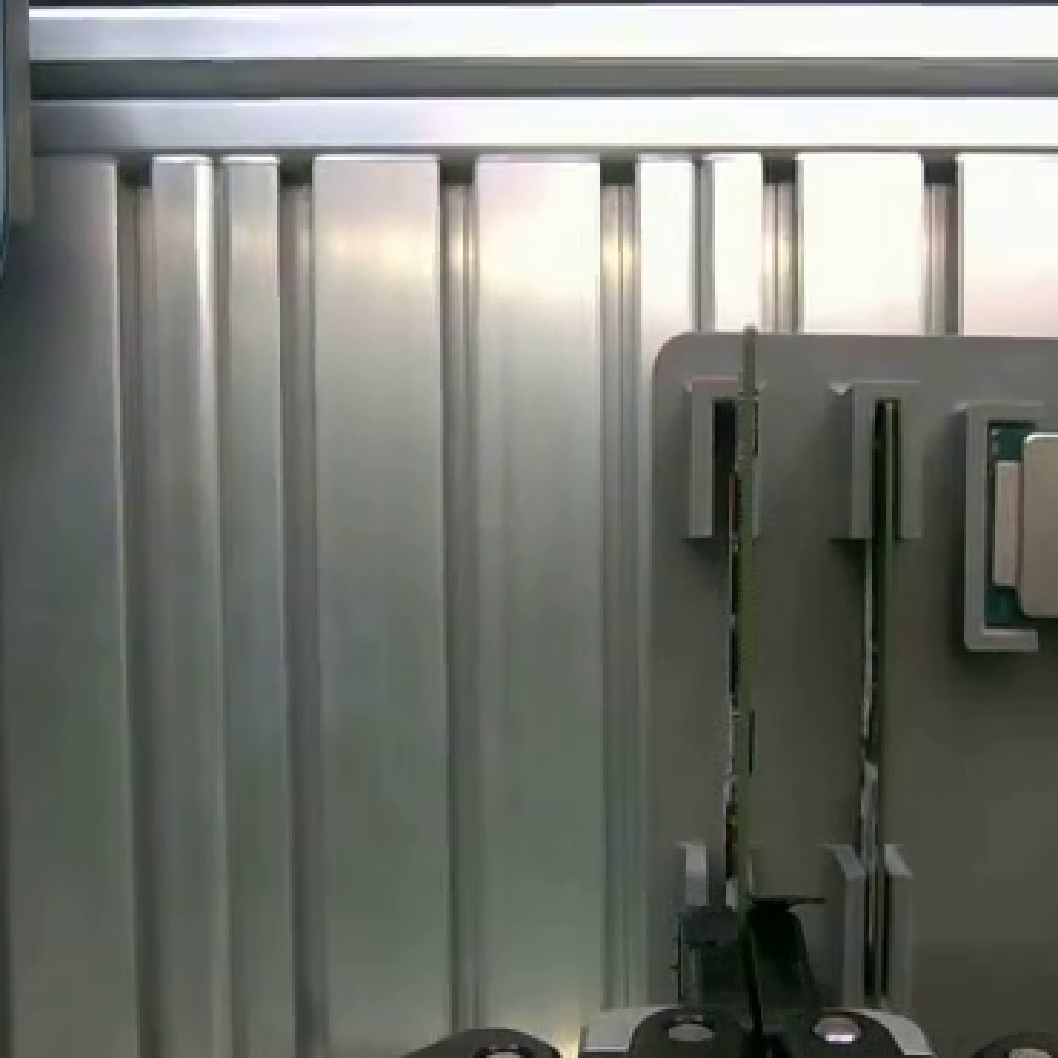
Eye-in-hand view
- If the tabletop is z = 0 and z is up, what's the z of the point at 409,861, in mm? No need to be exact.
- ~0 millimeters
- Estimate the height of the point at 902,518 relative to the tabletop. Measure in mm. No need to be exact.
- ~32 millimeters
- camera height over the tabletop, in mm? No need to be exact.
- ~280 millimeters
